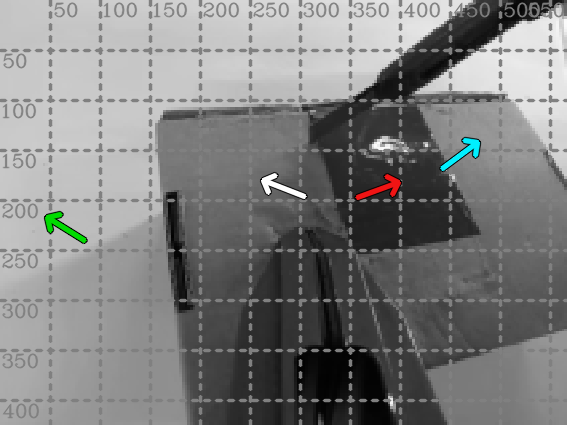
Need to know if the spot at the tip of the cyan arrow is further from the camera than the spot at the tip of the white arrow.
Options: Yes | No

Yes

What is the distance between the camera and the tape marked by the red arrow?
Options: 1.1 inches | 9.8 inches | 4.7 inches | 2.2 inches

4.7 inches

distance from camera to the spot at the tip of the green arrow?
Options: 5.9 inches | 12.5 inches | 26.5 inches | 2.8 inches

5.9 inches

